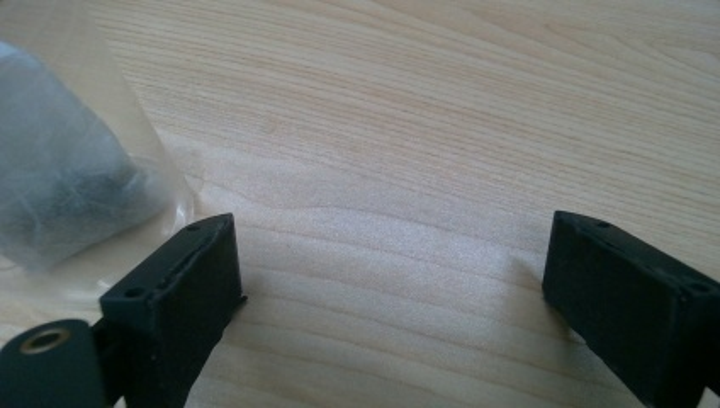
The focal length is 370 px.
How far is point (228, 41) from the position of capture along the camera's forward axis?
0.149 meters

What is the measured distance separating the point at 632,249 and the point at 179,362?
0.083 m

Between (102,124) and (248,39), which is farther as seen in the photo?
(248,39)

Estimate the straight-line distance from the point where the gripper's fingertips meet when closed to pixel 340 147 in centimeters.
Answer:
3.2

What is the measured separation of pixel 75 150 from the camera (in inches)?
3.28

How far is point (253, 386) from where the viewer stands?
0.089 metres

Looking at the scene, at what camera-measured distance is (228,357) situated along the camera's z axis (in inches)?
3.64

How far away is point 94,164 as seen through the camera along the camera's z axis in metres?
0.088

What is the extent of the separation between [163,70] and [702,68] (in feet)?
0.677

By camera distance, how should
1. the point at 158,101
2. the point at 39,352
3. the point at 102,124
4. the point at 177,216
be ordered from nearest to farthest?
the point at 39,352
the point at 102,124
the point at 177,216
the point at 158,101

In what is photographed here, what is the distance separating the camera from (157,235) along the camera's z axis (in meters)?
0.107

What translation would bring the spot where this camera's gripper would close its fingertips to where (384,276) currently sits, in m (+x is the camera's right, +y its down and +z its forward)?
(-0.002, 0.014, -0.010)

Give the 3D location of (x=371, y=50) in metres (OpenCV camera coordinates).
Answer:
(0.005, -0.061, 0.146)

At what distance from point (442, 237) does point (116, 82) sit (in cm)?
13.2

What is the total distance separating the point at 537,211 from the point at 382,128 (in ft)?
0.184

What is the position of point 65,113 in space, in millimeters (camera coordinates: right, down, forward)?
(-63, -19, 79)

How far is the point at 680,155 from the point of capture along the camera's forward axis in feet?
0.399

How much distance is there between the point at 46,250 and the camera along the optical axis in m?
0.095

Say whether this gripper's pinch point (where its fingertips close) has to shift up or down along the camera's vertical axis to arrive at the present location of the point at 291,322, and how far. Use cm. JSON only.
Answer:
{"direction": "down", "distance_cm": 2.4}

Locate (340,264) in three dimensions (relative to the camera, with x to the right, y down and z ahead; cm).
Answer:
(-0.5, 1.7, 10.4)

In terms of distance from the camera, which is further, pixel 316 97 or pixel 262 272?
pixel 316 97

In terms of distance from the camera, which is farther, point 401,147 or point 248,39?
point 248,39

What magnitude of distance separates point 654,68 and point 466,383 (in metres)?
0.140

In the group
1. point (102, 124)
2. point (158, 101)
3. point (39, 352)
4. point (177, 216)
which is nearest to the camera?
point (39, 352)

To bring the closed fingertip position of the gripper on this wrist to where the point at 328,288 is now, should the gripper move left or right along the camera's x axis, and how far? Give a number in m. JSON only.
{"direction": "left", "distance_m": 0.017}

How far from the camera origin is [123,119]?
5.10 inches
